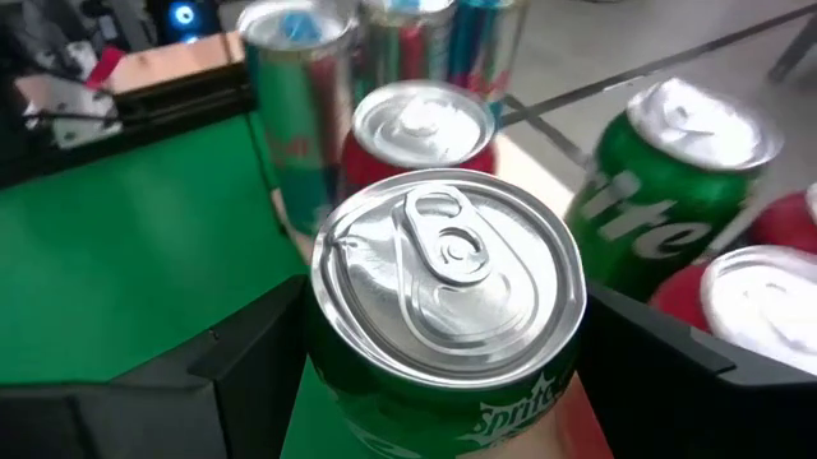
delta to the green Sprite can at (684, 148) (gripper frame): 10 centimeters to the right, 3 centimeters up, 7 centimeters forward
the red can at (784, 227) lateral side: right
measured fingertip distance to the blue can at (489, 19): 18 centimeters
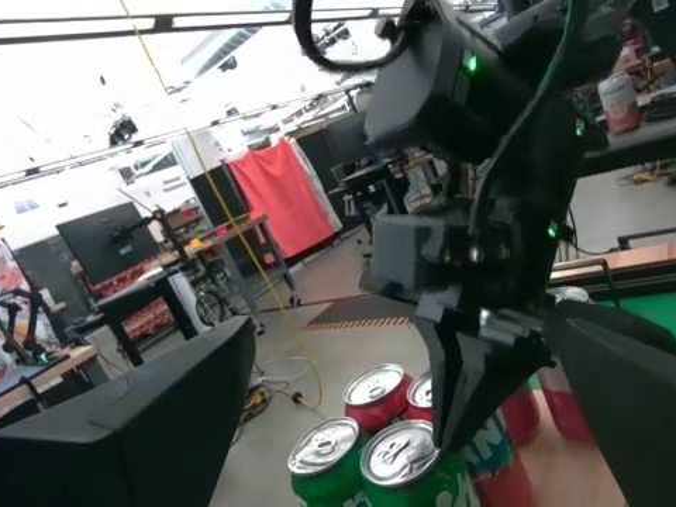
delta to the green can at (414, 476) (gripper frame): 2 centimeters to the right, 15 centimeters down, 10 centimeters forward
measured fingertip distance to the red can at (378, 389): 27 centimeters
